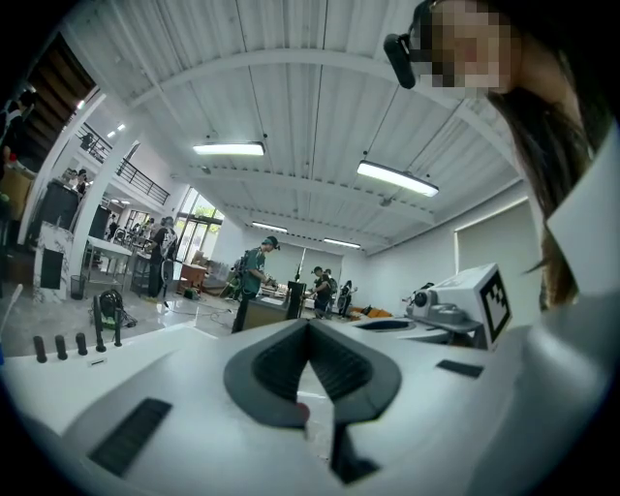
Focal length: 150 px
Comparing how far the surface at x=289, y=201 and the surface at x=354, y=175 are from the camera, the farther is the surface at x=289, y=201.
Measured from the camera, the surface at x=312, y=168 is 2.2m away.
Taking depth into account, the surface at x=190, y=139 and the surface at x=312, y=168 are 2.2m apart.
